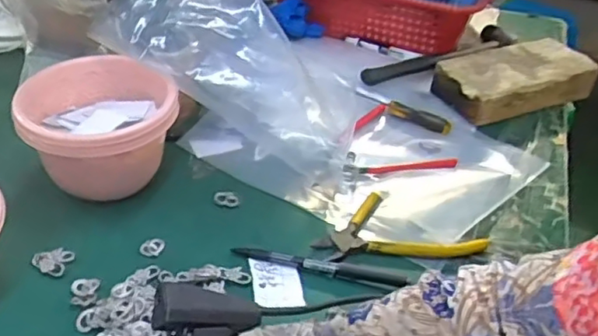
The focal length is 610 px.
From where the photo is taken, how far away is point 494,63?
784 mm

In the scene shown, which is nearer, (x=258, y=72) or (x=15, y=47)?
(x=258, y=72)

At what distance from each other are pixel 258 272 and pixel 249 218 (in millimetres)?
67

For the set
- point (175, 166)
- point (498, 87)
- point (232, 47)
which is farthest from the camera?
point (498, 87)

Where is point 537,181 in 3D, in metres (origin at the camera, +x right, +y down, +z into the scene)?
(0.245, 0.013, 0.663)

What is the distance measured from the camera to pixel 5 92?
71.2cm

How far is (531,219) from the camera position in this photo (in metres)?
0.615

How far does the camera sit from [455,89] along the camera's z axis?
30.14 inches

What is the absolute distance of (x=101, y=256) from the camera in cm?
52.1

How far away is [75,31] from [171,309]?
537 millimetres

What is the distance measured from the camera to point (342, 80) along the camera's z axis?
0.735m

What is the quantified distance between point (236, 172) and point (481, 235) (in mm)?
245

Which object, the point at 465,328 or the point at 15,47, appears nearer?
the point at 465,328

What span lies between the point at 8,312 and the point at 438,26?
2.032ft

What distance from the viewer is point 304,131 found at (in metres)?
0.656

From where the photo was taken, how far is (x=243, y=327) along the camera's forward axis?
414 millimetres

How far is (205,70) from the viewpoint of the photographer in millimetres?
555

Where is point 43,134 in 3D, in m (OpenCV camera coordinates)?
(-0.222, -0.028, 0.504)

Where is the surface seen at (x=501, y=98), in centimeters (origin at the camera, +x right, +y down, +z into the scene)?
(23.2, -8.1, 73.0)

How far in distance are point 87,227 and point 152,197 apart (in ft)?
0.240

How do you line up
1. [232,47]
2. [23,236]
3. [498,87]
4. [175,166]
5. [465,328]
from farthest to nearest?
[498,87] > [175,166] > [232,47] > [23,236] > [465,328]

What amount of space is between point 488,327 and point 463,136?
35.3 cm
